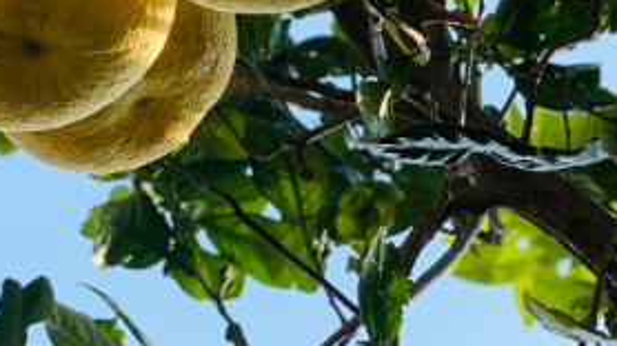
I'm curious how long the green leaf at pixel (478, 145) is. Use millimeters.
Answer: roughly 123 millimeters
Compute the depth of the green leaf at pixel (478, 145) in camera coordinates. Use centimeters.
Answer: roughly 76.5 centimeters
